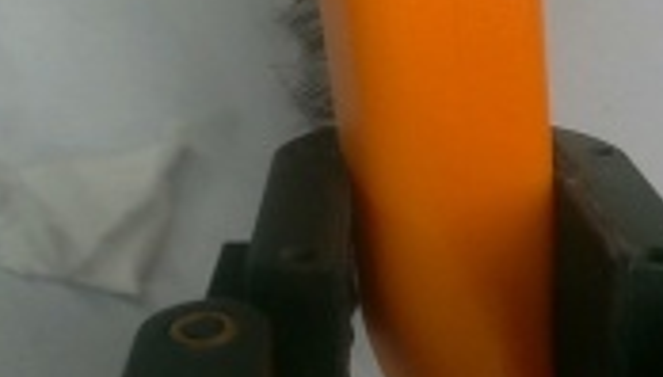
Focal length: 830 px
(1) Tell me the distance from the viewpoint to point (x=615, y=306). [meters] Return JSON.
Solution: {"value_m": 0.074}
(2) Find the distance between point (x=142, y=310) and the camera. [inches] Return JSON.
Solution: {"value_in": 6.4}
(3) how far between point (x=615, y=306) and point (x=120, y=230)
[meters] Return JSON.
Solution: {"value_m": 0.110}
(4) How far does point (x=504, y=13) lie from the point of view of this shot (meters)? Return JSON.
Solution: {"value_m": 0.083}
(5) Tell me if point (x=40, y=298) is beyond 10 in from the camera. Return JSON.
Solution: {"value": false}
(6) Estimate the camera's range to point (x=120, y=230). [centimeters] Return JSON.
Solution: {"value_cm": 16.2}
